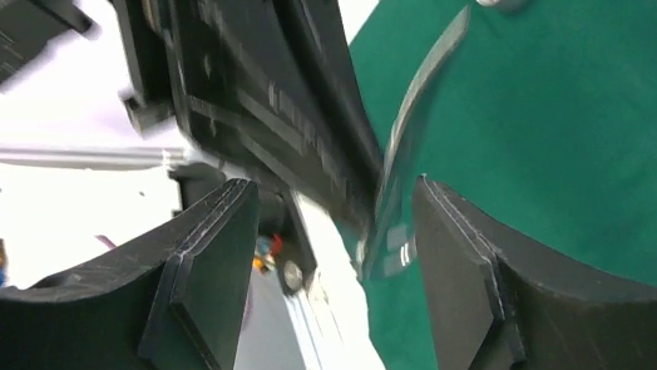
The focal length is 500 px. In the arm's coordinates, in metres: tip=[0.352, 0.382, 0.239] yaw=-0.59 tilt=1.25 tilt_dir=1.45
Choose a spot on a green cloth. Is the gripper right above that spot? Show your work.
Green cloth: pixel (584, 126)
Where the gripper would land: (388, 182)
Gap right in the picture ~ -0.032 m (as if seen from straight overhead; perspective puts the point's pixel right of the landing spot)
Gap up in the picture ~ 0.039 m
Picture right, in the arm's axes = (cos(yaw), sin(yaw)) = (cos(-0.59), sin(-0.59)) = (0.831, -0.556)
Picture up, in the arm's axes = (-sin(yaw), cos(yaw)) = (0.556, 0.831)
Move = gap right * picture right + gap up * picture up = -0.032 * (0.831, -0.556) + 0.039 * (0.556, 0.831) = (-0.005, 0.050) m
Goal = tip + move = (0.352, 0.382) + (-0.005, 0.050) = (0.347, 0.432) m
Distance to move = sqrt((-0.005)**2 + 0.050**2) = 0.050 m
Lined up (within 0.02 m)? 0.050 >= 0.02, so no
